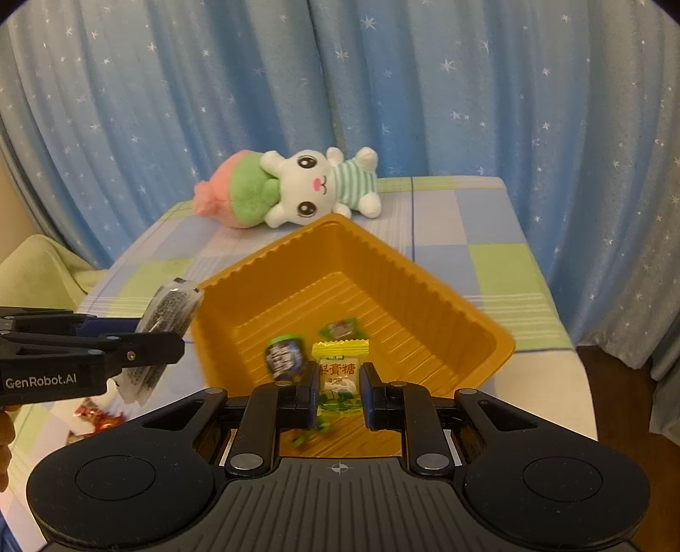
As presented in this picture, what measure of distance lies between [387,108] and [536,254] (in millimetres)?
543

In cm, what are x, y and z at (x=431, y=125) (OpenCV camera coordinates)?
(18.4, -33.7, 55.0)

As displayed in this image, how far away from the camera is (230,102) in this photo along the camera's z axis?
2.021 feet

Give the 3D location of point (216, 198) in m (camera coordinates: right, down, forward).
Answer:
(-0.198, -0.157, 0.476)

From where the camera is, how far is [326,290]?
385mm

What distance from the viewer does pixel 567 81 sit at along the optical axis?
413 mm

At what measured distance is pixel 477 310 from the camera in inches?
9.21

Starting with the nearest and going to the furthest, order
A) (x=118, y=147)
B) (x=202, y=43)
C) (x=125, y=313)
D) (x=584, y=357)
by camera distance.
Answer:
1. (x=125, y=313)
2. (x=202, y=43)
3. (x=118, y=147)
4. (x=584, y=357)

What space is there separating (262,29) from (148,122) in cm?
43.4

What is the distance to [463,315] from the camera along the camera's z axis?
23.9cm

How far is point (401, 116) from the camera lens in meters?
0.595

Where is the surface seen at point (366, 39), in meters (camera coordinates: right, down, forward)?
(0.054, -0.503, 0.476)

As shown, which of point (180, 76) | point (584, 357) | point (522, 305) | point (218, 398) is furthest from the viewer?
point (584, 357)

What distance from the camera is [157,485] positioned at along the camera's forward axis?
0.045 meters

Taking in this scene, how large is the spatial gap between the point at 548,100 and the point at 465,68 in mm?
212

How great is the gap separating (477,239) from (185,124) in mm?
715

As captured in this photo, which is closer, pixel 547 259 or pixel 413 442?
pixel 413 442

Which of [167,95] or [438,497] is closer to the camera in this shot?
[438,497]

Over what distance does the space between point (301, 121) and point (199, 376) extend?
50.0 centimetres

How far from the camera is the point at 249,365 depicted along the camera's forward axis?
0.327 m

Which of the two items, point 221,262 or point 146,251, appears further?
point 146,251

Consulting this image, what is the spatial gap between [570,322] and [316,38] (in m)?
0.971

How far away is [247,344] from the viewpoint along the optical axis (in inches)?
13.77
